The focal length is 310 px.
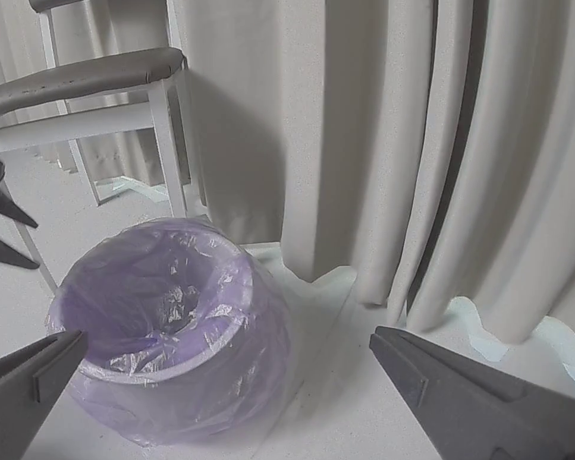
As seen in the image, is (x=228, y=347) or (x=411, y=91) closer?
(x=228, y=347)

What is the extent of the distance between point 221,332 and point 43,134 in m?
0.391

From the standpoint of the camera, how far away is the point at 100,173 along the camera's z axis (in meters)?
0.899

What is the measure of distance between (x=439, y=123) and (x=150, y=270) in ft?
1.316

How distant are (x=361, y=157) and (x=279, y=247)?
0.312m

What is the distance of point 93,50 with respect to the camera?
2.243 feet

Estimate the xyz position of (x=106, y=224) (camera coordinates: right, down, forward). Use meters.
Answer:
(-0.506, -0.002, 0.774)

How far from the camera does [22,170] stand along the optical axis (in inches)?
41.57

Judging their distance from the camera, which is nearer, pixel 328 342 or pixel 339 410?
pixel 339 410

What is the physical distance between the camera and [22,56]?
757 mm

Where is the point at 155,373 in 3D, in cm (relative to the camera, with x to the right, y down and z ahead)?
(-10.6, 12.6, 23.7)

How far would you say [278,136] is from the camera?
1.805 feet

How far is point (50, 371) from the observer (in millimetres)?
61

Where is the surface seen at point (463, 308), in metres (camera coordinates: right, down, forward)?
(0.348, 0.159, 0.582)

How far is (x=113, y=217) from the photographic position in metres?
0.802

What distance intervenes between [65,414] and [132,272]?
0.937ft

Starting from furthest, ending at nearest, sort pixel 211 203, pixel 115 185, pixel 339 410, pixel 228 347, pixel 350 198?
pixel 115 185 > pixel 211 203 > pixel 350 198 > pixel 339 410 > pixel 228 347

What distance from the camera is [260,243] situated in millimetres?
719

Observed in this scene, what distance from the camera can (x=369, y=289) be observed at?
0.550m

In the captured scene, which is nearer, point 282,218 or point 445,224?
point 445,224

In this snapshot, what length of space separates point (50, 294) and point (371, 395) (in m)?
0.656

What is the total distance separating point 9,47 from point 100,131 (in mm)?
1085

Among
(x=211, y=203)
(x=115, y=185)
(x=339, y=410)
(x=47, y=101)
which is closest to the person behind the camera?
(x=47, y=101)
